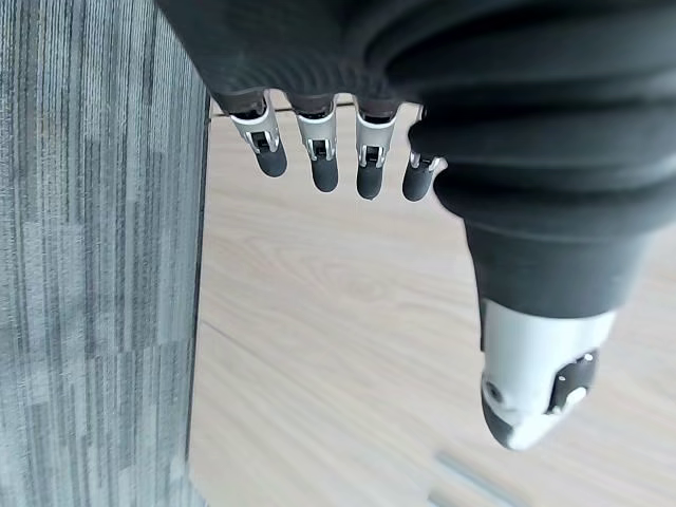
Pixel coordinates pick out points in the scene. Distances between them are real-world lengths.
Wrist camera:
Q: How far is the spot at column 627, row 339 located from the spot at column 252, row 131?
A: roughly 12.3 inches
Q: For this image, determine the depth of the spot at column 252, row 131.
A: roughly 5.6 inches
Q: Tell me if the spot at column 250, row 188 is farther away than the spot at column 627, row 368. Write 1 for yes and 0 for no.
A: 1
Q: Next: the spot at column 390, row 256 or the spot at column 627, row 339, which is closer to the camera?
A: the spot at column 627, row 339
